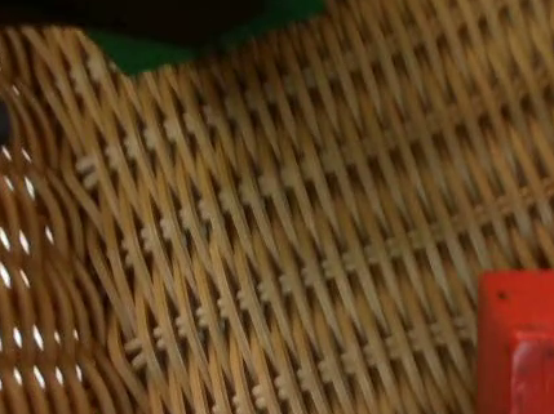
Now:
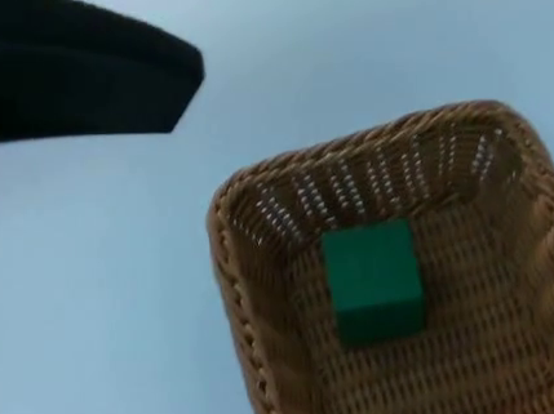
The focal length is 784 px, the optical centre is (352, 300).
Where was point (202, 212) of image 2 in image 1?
out of view
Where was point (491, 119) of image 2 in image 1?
out of view
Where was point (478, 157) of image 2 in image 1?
out of view
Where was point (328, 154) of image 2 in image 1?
out of view
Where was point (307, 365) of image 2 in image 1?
[50, 158]
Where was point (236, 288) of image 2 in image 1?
out of view
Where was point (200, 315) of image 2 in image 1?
out of view
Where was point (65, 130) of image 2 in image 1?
moved
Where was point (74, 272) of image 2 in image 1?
out of view
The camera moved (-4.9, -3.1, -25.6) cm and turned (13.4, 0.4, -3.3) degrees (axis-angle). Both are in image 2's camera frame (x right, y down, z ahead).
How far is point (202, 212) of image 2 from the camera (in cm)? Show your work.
Match in image 1: out of view, so can't triangulate
Depth by eye ~ 51.7 cm
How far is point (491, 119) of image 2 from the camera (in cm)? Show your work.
Match in image 1: out of view, so can't triangulate
Depth by eye ~ 45.2 cm
